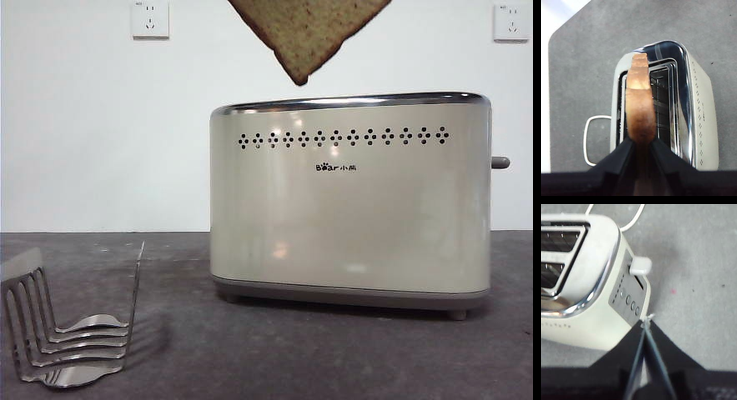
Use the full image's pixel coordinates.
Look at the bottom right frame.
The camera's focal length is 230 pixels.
How far ahead, along the approach direction, is the button @ (628, 300) from the gripper fingers? A rough figure will do.
approximately 7 inches

Left of the end effector or right of it, where's the button @ (628, 300)?
left

